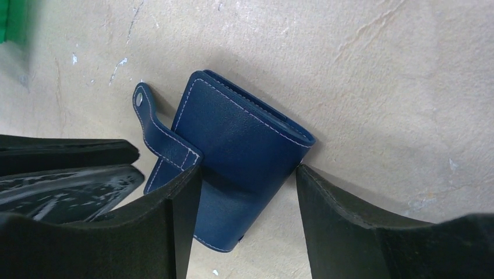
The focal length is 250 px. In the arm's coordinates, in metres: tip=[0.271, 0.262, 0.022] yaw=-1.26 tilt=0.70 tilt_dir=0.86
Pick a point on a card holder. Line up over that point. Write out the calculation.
Card holder: at (232, 136)
Going straight down, the gripper lands at: (249, 169)
Error right in the image ≈ -0.006 m
Error up in the image ≈ 0.022 m
Image right, in the arm's axes = (cos(yaw), sin(yaw)) = (cos(-1.26), sin(-1.26)) = (0.306, -0.952)
Image up, in the arm's axes = (-sin(yaw), cos(yaw)) = (0.952, 0.306)
Move = error right · image right + error up · image up = -0.006 · (0.306, -0.952) + 0.022 · (0.952, 0.306) = (0.019, 0.012) m
New position = tip + move = (0.271, 0.262) + (0.019, 0.012) = (0.290, 0.274) m
Length of the move = √(0.019² + 0.012²) = 0.022 m
Already lined up (within 0.02 m)? 0.022 ≥ 0.02, so no
